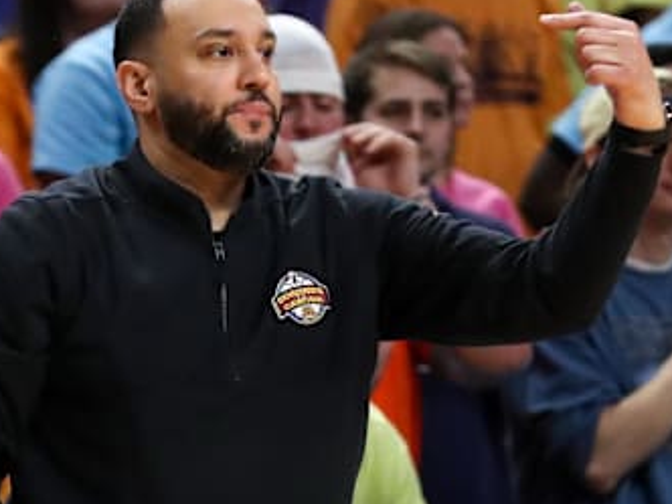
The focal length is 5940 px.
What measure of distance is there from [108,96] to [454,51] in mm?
1339

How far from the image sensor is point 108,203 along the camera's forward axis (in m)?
8.36

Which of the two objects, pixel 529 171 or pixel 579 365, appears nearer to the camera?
pixel 579 365

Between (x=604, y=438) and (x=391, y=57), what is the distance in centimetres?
179

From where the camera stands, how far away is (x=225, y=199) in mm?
8445

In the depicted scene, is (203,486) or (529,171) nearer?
(203,486)

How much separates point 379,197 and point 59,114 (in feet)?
19.6

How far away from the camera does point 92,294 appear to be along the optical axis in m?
8.15

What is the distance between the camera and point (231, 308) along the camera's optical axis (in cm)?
822

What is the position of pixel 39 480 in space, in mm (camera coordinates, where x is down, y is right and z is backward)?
(316, -410, -8203)

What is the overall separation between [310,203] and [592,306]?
0.58 metres

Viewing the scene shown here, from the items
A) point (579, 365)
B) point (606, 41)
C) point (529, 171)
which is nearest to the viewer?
point (606, 41)

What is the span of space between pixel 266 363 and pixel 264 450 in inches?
5.1

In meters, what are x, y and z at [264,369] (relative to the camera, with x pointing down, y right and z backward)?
(0.16, -0.10, -8.18)

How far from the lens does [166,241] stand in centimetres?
829

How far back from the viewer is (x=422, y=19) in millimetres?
15480

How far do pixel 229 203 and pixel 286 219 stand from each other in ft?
0.28

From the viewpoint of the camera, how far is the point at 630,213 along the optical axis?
7902 millimetres

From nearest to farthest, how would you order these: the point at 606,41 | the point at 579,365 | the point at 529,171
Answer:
1. the point at 606,41
2. the point at 579,365
3. the point at 529,171

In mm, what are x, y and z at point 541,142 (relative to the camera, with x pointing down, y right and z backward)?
(-321, 603, -17452)

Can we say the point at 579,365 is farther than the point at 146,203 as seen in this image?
Yes

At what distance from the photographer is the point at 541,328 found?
8.20m

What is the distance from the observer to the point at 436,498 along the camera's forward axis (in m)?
14.1
